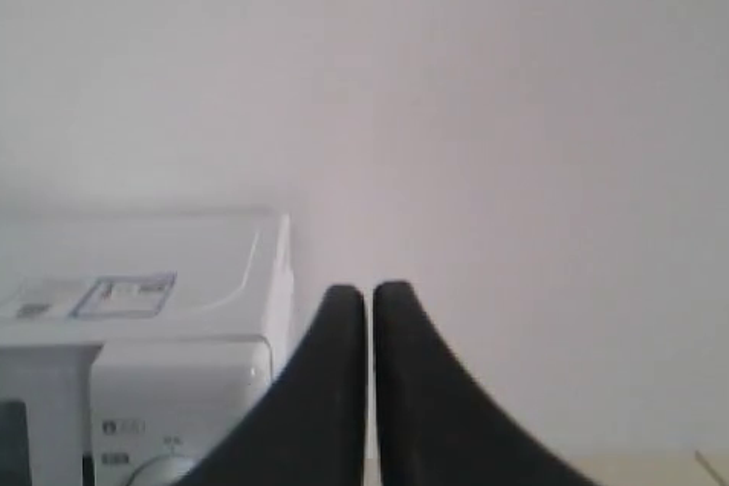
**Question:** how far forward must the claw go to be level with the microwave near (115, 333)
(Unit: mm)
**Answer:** The microwave near (115, 333) is 221 mm ahead.

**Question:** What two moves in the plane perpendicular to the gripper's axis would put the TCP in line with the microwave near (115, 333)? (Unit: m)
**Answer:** You'd move 0.125 m to the left and 0.155 m down.

